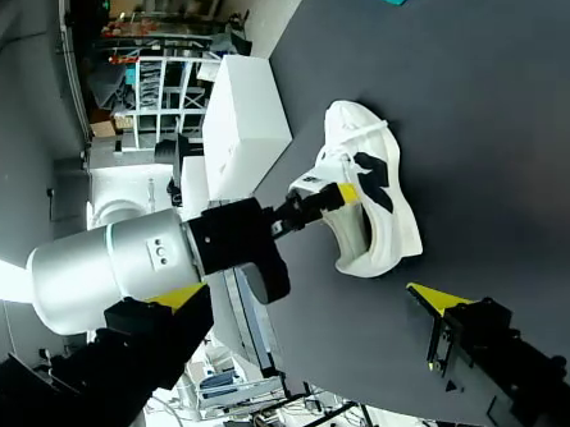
Q1. Point (516, 186) further away than point (218, 391)? Reply YES or NO.
A1. NO

Q2. How far is point (342, 53) from me, looking through this camera? Report lengths in inches. A rough figure will do. Reply in plain English.
A2. About 17 inches from the camera.

Q3. How far are point (218, 391) and point (400, 186) from each other? Report lengths in inches. A rough figure will do. Reply in plain English.
A3. They're about 85 inches apart.

Q4. How far is point (169, 17) from where the picture was taken? Report lengths in inches. A rough figure will do. Reply in plain English.
A4. I'd estimate 104 inches.

